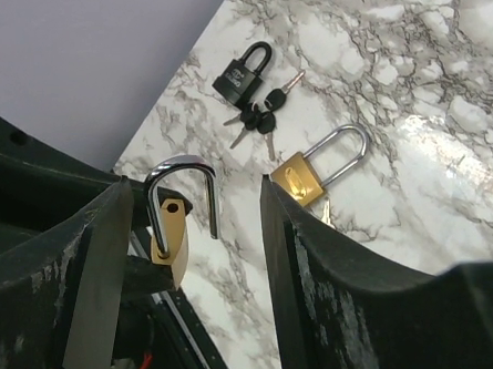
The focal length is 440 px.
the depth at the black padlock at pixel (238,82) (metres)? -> 0.556
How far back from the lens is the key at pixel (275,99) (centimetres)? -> 53.5
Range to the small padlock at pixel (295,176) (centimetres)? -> 47.6
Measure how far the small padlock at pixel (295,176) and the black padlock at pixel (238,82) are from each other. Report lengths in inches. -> 5.9
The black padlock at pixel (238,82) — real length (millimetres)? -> 88
